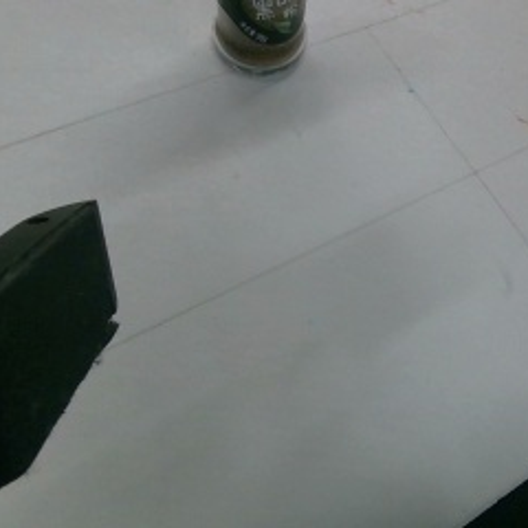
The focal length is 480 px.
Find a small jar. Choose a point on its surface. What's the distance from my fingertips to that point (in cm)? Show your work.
Where the fingertips would meet: pixel (342, 243), depth ~ 10.8 cm
Small jar: pixel (258, 25), depth ~ 19.1 cm
Forward = object depth - fingertip depth = 19.1 - 10.8 = 8.3 cm
Right of the fingertips ~ -3.0 cm
Down from the fingertips ~ -9.2 cm
Total distance = sqrt(forward**2 + right**2 + down**2) = sqrt(8.3**2 + (-3.0)**2 + (-9.2)**2) = 12.7 cm
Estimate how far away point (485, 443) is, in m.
0.165
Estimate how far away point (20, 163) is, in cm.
18.2
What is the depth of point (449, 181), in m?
0.205
